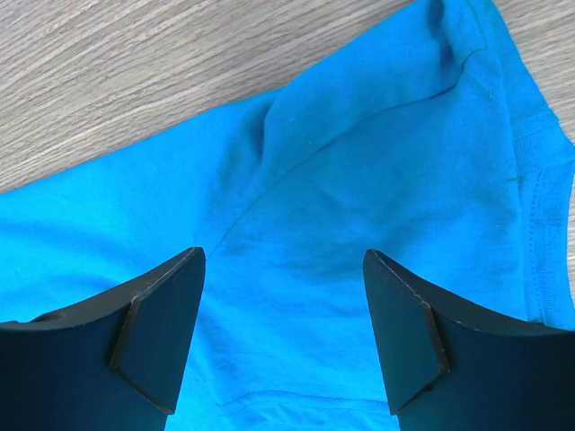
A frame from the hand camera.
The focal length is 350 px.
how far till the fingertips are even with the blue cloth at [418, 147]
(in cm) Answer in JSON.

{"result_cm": 3.8}

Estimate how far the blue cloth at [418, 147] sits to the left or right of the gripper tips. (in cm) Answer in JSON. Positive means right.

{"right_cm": 5.9}

